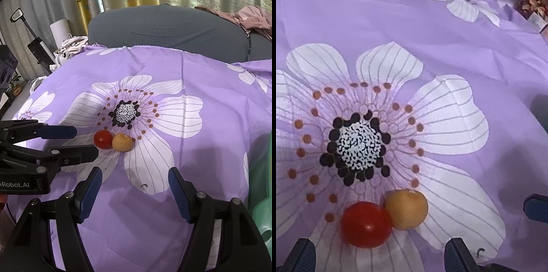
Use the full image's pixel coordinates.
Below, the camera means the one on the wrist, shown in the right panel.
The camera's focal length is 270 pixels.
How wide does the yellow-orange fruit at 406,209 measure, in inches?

1.0 inches.

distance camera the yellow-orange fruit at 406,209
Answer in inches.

6.1 inches.

